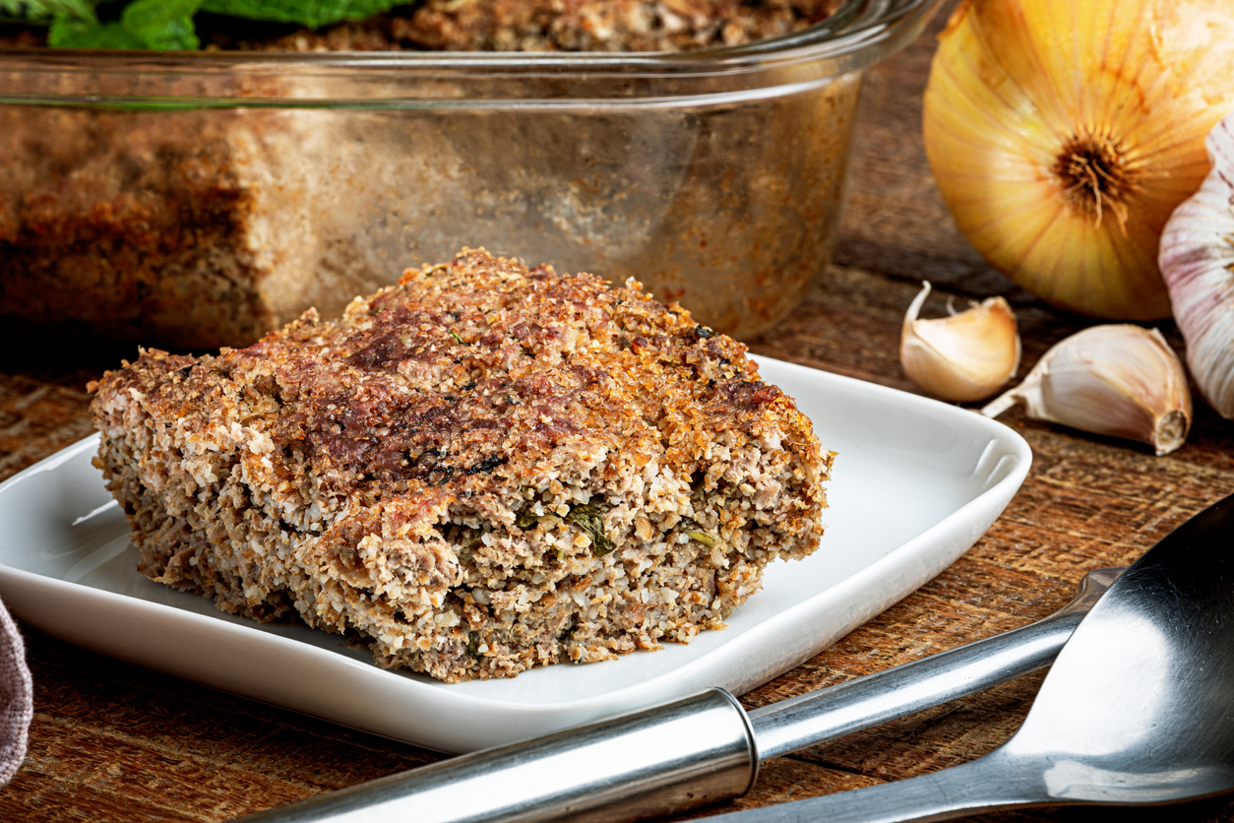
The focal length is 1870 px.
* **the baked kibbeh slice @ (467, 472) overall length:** 11 centimeters.
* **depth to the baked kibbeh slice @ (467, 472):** 26 centimeters.
